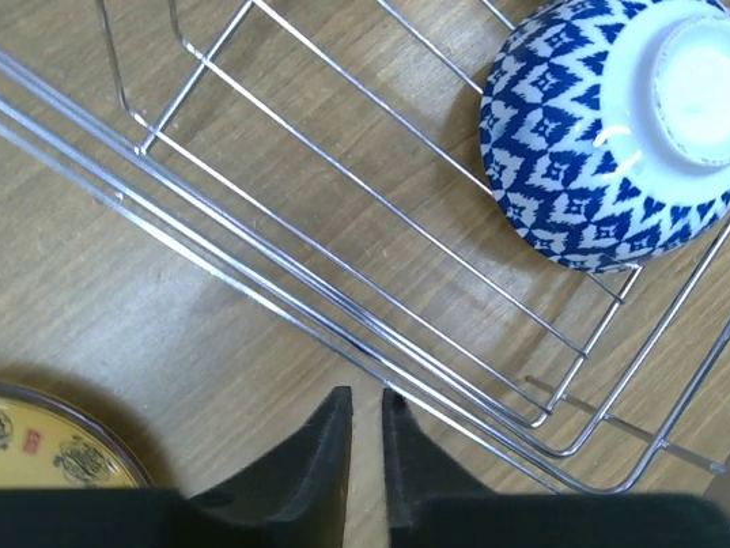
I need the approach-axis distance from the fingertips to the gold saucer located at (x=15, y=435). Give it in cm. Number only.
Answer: 2.1
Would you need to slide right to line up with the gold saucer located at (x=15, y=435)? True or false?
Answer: False
